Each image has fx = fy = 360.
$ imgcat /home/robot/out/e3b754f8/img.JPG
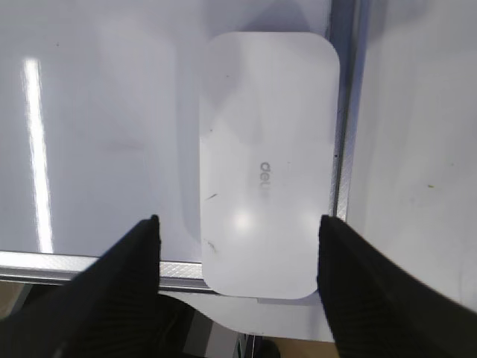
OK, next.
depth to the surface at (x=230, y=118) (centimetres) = 16.2
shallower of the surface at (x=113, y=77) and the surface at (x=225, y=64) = surface at (x=225, y=64)
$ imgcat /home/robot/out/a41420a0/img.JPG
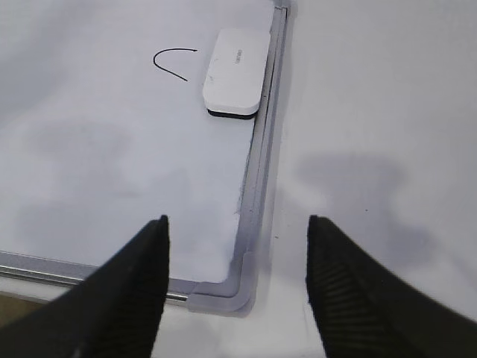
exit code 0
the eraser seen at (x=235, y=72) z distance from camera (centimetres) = 39.3
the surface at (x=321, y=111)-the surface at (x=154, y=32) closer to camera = surface at (x=321, y=111)
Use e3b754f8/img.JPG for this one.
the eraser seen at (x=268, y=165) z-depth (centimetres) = 16.5
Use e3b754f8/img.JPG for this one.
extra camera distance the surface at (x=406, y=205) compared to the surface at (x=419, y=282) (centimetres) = 12.9
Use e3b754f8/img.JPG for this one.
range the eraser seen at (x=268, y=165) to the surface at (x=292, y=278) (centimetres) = 6.1
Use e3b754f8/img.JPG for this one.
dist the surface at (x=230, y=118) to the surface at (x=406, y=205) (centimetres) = 11.9
